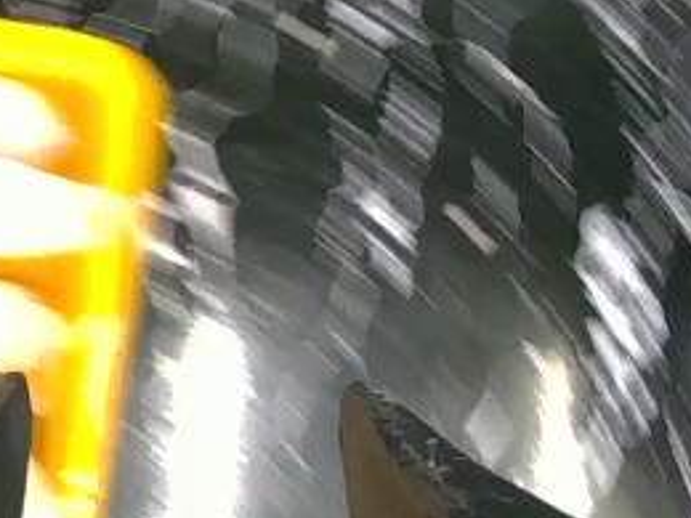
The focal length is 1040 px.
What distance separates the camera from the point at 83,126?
29.1 centimetres

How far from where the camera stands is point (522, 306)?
386 mm

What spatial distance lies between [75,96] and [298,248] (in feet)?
0.345

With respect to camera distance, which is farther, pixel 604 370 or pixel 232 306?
pixel 604 370

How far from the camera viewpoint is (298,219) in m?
0.362

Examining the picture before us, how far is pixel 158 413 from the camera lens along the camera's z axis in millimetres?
343

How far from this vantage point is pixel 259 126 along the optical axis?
14.15 inches

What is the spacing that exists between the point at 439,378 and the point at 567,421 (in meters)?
0.052

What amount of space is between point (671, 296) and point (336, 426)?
138 millimetres

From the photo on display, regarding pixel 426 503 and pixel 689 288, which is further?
pixel 689 288

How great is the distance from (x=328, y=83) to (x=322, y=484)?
0.459 feet

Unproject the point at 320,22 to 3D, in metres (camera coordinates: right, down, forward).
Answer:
(-0.010, -0.083, 0.369)

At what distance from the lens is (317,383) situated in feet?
1.183

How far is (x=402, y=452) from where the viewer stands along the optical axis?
0.384ft

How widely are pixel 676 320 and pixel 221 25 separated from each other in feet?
0.657

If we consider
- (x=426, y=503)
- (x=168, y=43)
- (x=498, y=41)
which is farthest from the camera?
(x=498, y=41)

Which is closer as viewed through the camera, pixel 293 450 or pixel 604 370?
pixel 293 450

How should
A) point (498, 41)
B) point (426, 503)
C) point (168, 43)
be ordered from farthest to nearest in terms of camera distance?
point (498, 41) → point (168, 43) → point (426, 503)

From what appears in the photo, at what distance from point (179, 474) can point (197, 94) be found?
0.425ft

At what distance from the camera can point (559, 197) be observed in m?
0.393

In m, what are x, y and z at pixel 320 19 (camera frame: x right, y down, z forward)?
(-0.010, -0.084, 0.369)

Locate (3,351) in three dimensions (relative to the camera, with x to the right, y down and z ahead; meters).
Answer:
(-0.104, 0.028, 0.306)

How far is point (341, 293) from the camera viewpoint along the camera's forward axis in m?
0.365
